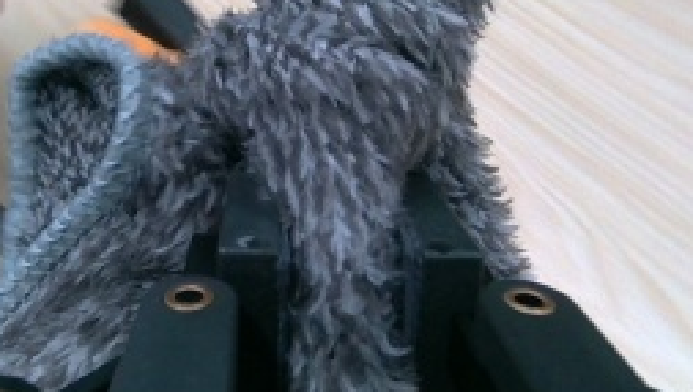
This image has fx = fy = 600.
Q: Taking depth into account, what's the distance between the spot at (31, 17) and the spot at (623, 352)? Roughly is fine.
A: ~32 cm.
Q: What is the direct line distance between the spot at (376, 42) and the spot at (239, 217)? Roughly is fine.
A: ~3 cm.
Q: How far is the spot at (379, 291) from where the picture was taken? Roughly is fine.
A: ~8 cm.
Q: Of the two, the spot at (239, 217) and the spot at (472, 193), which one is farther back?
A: The spot at (472, 193).
